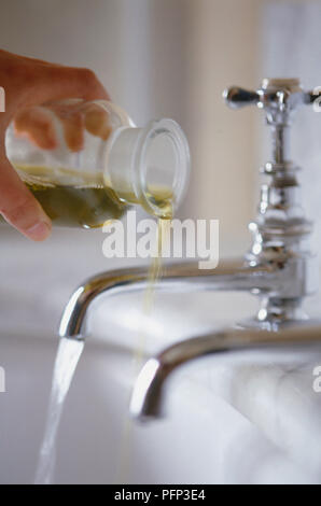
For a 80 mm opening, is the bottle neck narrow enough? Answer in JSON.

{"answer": true}

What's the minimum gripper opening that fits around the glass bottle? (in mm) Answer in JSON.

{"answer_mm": 71}

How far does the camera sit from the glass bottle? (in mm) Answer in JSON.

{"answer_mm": 631}

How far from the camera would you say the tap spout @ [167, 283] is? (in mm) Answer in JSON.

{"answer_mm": 618}

